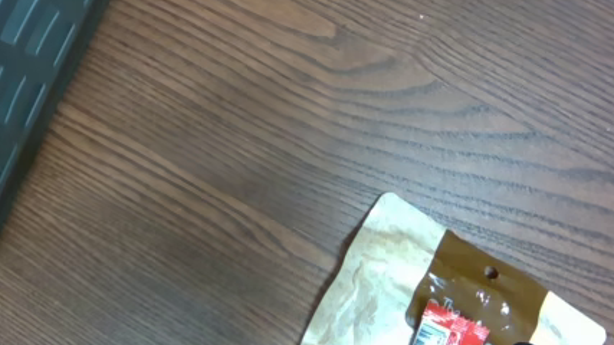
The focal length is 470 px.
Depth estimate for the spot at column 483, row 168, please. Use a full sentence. The picture puts the spot at column 483, row 168 at a depth of 29.5 cm.
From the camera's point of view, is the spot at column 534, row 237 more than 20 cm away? yes
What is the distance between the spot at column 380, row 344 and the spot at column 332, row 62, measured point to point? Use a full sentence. A straight line from the spot at column 380, row 344 to the spot at column 332, row 62 would be 17.0 cm long.
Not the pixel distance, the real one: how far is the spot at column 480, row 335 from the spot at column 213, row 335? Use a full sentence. As the crow flies, the spot at column 480, row 335 to the spot at column 213, row 335 is 15.5 cm.
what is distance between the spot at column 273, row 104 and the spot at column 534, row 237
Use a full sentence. The spot at column 534, row 237 lies at a distance from the spot at column 273, row 104 of about 17.6 cm.
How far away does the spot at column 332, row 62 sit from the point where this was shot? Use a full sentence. The spot at column 332, row 62 is at a depth of 29.5 cm.
